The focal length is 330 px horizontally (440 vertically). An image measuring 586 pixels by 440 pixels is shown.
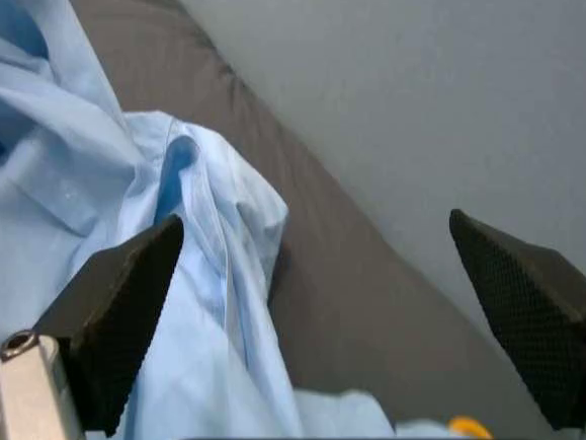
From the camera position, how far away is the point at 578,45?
0.271 meters

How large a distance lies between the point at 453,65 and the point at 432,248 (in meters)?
0.162

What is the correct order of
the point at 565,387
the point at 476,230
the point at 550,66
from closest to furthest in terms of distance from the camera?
the point at 565,387, the point at 476,230, the point at 550,66

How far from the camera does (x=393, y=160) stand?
1.390 feet

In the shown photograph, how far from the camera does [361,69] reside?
0.431 meters

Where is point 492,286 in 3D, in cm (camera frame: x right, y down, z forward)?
(5.9, 1.5, 9.7)

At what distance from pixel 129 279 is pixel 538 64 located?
0.353 meters

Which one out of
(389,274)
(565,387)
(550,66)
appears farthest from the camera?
(389,274)

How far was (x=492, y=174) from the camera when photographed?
13.36 inches

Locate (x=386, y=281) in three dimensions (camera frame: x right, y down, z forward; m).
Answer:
(0.119, 0.059, 0.419)

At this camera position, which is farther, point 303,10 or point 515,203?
point 303,10

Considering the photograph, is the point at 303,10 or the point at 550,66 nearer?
the point at 550,66

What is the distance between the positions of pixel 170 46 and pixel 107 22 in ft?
0.325

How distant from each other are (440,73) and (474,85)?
37 millimetres

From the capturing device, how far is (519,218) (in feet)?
1.078

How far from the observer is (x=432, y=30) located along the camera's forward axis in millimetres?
354

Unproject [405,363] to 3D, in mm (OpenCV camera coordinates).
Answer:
(123, 117, 357)

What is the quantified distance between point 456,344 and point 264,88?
1.413ft

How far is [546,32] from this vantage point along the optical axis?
0.934 ft

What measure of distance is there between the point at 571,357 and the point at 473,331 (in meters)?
0.366

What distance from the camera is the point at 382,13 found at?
0.393 meters

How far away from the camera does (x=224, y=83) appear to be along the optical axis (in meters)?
0.542

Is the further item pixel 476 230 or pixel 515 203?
pixel 515 203
